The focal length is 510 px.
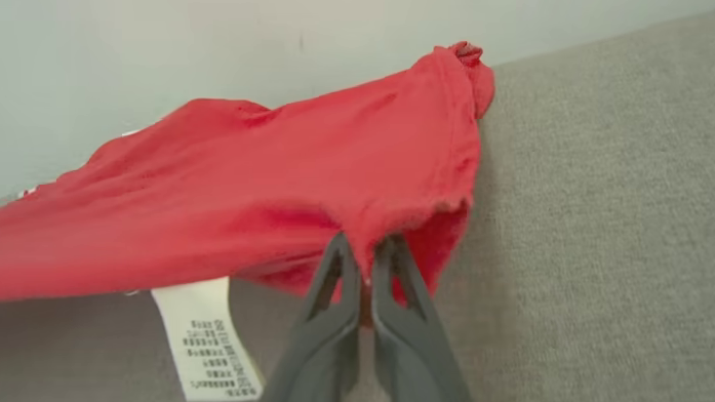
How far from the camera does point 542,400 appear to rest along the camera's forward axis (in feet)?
0.524

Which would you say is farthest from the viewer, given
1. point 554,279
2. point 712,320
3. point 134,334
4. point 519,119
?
point 519,119

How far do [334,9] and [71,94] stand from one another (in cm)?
36.3

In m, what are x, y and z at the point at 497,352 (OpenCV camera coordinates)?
(0.049, 0.053, 0.176)

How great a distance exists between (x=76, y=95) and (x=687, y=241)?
67.6 centimetres

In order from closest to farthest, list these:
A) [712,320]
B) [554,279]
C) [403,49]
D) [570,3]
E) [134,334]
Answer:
[712,320], [554,279], [134,334], [570,3], [403,49]

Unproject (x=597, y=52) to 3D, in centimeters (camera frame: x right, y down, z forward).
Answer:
(15.5, -9.6, 31.6)

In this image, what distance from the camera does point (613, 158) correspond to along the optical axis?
22.6cm

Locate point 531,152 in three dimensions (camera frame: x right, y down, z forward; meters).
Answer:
(0.088, -0.025, 0.251)

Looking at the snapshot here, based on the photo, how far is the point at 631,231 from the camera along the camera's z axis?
0.193 m

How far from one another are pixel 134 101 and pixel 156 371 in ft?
1.578

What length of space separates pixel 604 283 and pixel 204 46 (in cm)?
50.5

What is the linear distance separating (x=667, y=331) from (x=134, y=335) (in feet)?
0.765

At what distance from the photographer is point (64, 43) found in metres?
0.589

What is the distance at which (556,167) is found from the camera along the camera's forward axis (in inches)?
9.27

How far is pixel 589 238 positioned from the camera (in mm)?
197

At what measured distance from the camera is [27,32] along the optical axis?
586 millimetres

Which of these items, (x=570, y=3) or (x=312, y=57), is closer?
(x=570, y=3)

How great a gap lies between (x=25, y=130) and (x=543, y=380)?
752 millimetres

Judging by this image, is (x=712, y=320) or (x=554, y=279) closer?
(x=712, y=320)

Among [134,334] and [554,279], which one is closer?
[554,279]

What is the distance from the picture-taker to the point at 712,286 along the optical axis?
166 mm

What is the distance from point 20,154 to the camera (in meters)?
0.727
